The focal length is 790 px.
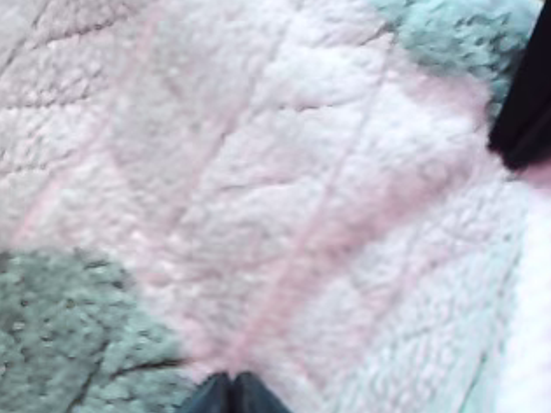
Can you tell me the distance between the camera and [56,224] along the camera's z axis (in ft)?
0.43

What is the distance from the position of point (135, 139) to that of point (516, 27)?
82 mm

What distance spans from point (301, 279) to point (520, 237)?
43mm

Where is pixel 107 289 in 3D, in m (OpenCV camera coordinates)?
(-0.028, 0.014, 0.129)

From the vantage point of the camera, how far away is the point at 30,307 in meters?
0.12

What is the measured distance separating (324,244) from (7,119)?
0.06 m

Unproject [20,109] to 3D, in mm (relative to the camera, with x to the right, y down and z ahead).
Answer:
(-45, -17, 137)

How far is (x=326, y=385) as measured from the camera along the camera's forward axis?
0.13 meters

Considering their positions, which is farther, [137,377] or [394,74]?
[394,74]

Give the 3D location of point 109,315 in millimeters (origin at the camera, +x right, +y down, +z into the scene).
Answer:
(-27, 18, 127)

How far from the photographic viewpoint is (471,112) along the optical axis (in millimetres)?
158

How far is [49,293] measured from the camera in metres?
0.13

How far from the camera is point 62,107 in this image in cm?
13.8

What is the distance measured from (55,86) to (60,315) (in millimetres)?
42

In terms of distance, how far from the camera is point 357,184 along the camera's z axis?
145 millimetres

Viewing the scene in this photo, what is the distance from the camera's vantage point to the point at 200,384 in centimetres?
12.7

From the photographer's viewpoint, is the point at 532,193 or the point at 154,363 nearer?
the point at 154,363

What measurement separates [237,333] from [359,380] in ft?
0.07

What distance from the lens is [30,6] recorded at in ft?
0.47

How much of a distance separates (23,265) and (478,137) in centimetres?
8.8
